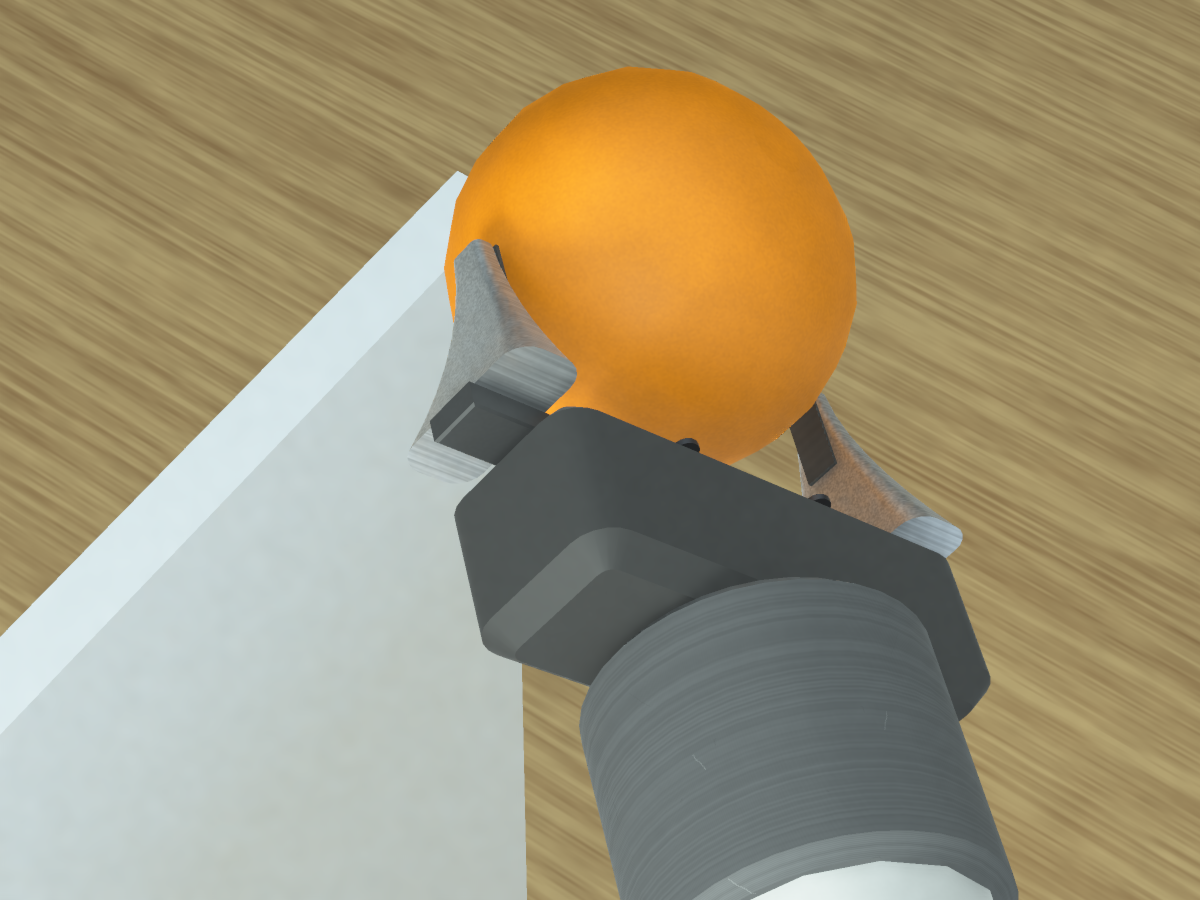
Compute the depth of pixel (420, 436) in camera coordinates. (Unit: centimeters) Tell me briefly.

Depth: 51.2 centimeters.

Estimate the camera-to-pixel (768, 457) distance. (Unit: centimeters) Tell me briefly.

Estimated at 176.0 centimeters.

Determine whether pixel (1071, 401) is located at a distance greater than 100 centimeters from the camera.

yep

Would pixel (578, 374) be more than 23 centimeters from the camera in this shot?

yep

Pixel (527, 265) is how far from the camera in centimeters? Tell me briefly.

It's roughly 54.1 centimeters from the lens.

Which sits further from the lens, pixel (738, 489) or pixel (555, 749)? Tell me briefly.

Pixel (555, 749) lies farther out.

